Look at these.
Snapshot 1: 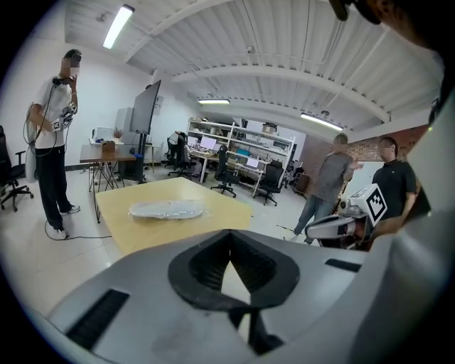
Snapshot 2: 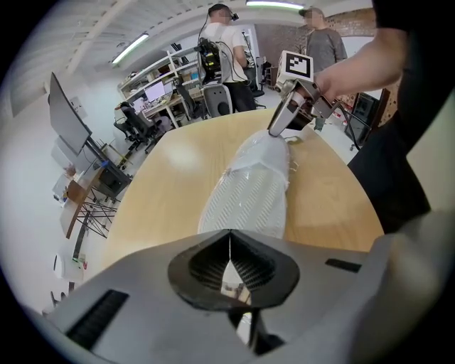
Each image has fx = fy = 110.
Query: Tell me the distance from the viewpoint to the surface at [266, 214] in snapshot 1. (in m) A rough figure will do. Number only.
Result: 2.2
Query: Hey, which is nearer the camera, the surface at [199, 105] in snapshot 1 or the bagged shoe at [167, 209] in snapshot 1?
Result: bagged shoe at [167, 209] in snapshot 1
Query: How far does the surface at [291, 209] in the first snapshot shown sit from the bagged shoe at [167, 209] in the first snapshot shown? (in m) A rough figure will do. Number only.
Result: 3.2
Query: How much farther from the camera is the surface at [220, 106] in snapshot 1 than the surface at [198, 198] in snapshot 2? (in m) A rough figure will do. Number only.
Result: 3.7
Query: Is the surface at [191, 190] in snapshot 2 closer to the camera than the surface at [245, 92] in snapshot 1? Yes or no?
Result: yes
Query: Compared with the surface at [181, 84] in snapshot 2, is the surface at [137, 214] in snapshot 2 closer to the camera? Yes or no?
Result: yes
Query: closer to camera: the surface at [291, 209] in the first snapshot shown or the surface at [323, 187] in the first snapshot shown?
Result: surface at [323, 187] in the first snapshot shown
